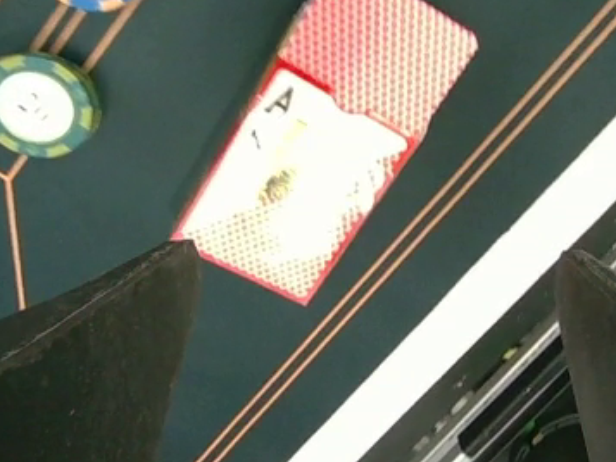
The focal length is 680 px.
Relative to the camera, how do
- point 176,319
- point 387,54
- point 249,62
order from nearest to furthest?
point 176,319 → point 387,54 → point 249,62

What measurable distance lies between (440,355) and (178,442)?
14.0 cm

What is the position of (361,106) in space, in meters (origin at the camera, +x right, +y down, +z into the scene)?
(0.021, -0.050, 0.266)

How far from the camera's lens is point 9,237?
1.010 feet

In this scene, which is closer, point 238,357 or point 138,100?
point 138,100

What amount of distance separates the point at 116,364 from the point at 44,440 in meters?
0.022

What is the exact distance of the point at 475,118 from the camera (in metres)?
0.290

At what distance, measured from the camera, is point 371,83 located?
0.262 m

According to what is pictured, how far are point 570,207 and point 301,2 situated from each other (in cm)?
15.8

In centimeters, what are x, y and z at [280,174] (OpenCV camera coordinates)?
(-1.0, -2.3, 27.5)

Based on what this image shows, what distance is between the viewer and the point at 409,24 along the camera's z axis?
0.252m

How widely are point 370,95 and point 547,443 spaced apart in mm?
211

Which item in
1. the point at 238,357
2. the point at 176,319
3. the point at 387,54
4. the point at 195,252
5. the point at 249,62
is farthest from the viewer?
the point at 238,357

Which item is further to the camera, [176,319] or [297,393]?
[297,393]

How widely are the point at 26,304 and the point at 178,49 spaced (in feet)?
0.449

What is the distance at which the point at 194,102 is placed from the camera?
28.3 centimetres

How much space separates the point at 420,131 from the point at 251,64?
74 millimetres

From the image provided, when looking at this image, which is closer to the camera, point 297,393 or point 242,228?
point 242,228

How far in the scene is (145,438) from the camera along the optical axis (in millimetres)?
133

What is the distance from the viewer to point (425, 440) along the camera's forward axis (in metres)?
0.376

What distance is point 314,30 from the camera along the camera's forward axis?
0.827 ft

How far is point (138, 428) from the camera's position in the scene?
0.128 metres

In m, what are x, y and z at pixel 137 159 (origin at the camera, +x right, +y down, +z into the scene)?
(-0.071, -0.030, 0.294)
